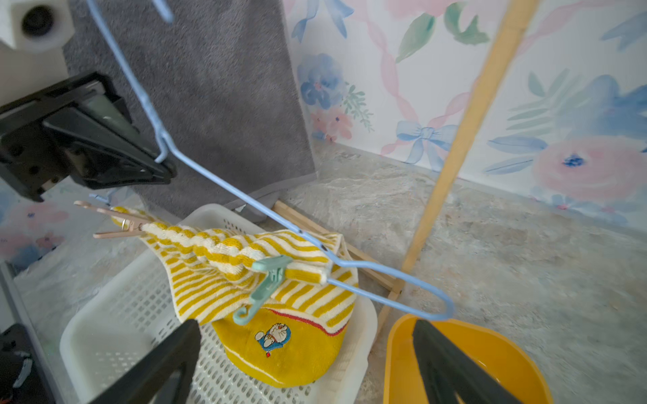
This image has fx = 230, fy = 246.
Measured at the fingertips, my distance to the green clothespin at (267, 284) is 10 cm.
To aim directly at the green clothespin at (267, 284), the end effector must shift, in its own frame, down.
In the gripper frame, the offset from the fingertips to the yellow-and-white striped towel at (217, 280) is 9 cm to the left, 8 cm down and 10 cm forward.
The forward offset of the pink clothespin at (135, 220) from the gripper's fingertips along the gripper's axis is 16 cm.
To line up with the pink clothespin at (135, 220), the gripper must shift left.
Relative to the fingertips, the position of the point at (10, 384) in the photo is lower.
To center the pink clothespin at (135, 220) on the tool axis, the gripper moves 20 cm to the left and 5 cm down.
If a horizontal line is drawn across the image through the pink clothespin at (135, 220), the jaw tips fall below it.
